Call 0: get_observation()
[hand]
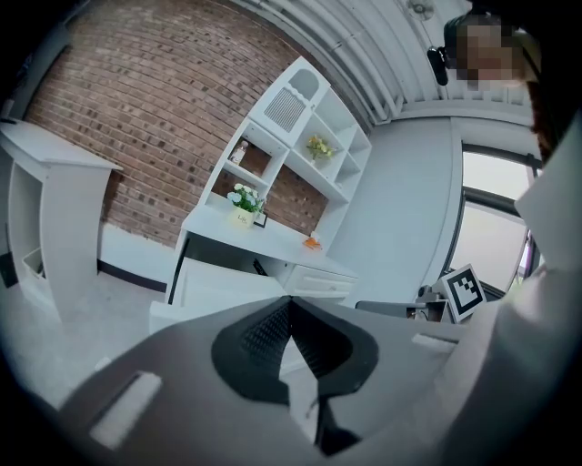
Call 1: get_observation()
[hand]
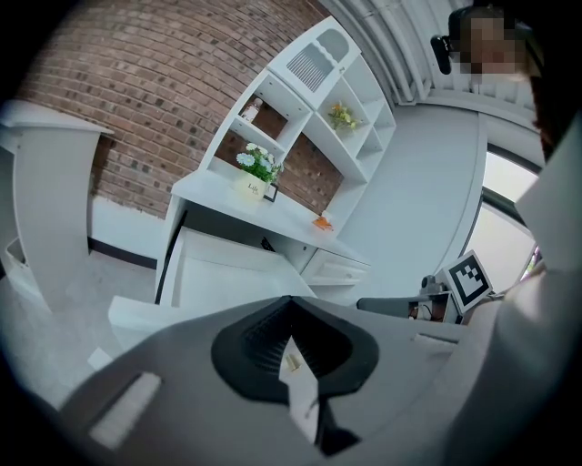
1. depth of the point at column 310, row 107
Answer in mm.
around 523 millimeters
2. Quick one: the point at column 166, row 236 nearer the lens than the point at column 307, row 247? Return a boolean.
true
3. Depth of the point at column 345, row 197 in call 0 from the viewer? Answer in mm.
around 1095 millimeters
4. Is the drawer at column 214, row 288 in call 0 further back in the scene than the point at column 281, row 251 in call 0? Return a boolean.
false
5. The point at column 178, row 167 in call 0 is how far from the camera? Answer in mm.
around 682 millimeters
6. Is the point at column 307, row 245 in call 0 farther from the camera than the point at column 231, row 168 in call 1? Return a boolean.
true
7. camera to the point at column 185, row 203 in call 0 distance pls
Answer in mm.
around 773 millimeters
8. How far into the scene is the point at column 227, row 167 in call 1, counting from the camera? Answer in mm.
around 675 millimeters
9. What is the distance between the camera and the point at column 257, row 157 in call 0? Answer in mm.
around 918 millimeters
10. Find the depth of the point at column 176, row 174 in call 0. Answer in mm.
around 689 millimeters
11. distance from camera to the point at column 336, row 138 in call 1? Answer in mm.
around 674 millimeters
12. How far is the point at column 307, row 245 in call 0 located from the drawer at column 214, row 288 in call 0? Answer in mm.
around 943 millimeters
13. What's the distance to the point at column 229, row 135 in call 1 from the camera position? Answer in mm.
around 657 millimeters
